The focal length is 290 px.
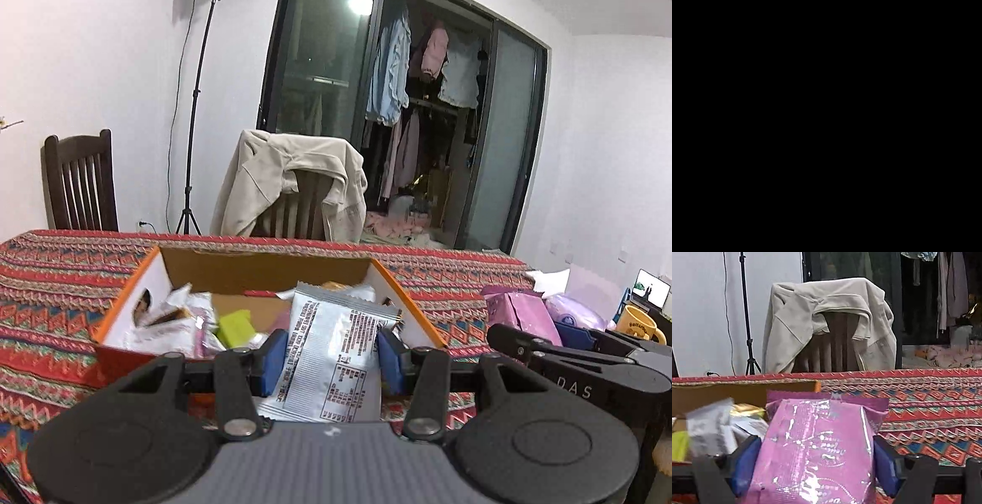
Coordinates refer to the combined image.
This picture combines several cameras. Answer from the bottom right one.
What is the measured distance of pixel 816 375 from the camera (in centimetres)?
68.7

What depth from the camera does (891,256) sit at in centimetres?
186.0

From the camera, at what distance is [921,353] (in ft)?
10.768

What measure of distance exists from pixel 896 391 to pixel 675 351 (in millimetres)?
1162

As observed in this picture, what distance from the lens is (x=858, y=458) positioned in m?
0.118

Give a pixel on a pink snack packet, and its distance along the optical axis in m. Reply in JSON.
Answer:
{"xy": [815, 454], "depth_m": 0.118}

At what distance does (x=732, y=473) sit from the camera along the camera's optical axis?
0.291ft

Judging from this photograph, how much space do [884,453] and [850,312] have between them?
3.610ft

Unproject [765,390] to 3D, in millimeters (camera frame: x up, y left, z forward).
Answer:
(-21, 100, 456)

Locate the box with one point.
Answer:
[738, 392]

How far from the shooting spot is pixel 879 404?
154mm

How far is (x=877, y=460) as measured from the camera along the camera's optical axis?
117 millimetres

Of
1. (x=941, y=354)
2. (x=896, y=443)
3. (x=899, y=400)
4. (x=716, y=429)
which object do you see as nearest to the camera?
(x=716, y=429)

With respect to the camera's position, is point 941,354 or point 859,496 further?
point 941,354

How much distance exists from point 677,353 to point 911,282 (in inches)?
100.02

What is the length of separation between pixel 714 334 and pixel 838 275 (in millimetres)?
970

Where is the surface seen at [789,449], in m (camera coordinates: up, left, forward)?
(-0.030, 0.016, 0.119)

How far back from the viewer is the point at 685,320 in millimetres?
1368

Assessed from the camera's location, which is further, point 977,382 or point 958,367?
point 958,367
